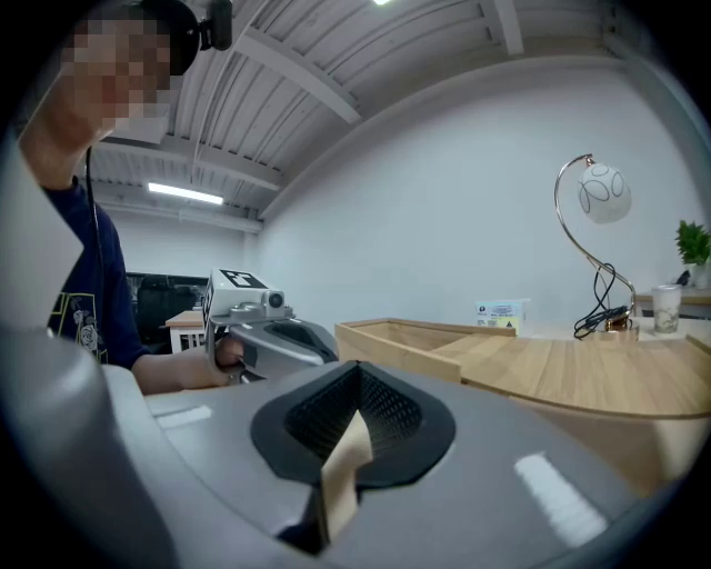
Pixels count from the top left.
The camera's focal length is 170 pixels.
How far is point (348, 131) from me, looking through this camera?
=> Point (348, 131) sits 1.49 m from the camera.
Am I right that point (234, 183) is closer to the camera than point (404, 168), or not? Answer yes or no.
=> No
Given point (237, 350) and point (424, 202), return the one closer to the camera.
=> Of point (237, 350) and point (424, 202), the shallower in depth is point (237, 350).
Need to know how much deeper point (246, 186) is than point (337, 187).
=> Point (246, 186) is farther from the camera than point (337, 187) by 0.76 m.
